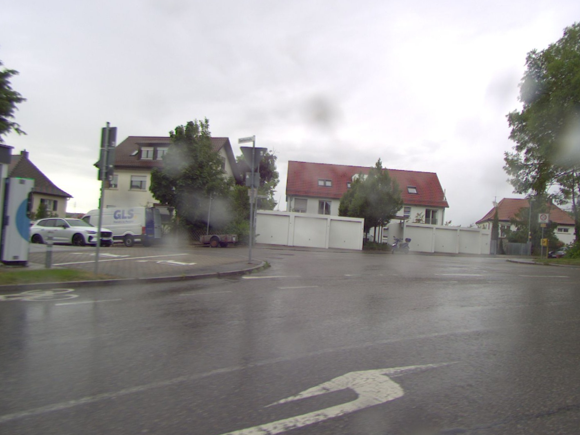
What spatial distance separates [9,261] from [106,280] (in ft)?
7.28

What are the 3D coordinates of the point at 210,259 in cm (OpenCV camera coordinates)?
(-233, 118, 1173)

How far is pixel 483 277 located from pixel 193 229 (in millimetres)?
21928

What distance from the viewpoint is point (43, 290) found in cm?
699

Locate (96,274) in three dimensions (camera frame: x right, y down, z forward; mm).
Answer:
(-3836, 1098, 8040)

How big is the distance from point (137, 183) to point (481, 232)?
3592 cm

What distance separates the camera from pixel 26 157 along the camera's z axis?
48.5 m

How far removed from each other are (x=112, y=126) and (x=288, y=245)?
79.3 feet

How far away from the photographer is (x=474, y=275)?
1098 cm

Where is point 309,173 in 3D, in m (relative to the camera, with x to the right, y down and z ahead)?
(2.53, -5.54, 52.69)

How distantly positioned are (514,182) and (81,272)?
2417 cm

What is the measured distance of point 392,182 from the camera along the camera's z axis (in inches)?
1353

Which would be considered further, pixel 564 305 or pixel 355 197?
pixel 355 197

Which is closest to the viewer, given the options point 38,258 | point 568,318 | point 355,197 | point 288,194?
point 568,318

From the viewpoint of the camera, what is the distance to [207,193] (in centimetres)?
3011

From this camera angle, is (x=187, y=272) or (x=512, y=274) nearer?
(x=187, y=272)

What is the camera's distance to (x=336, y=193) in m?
49.8

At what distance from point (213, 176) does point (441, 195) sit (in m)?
32.6

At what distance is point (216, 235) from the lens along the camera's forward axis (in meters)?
25.2

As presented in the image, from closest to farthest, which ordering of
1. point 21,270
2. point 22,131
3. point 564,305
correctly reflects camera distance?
point 564,305 → point 21,270 → point 22,131

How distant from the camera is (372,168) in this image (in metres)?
35.2

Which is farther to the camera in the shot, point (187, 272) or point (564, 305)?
point (187, 272)

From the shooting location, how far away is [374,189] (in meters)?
33.7
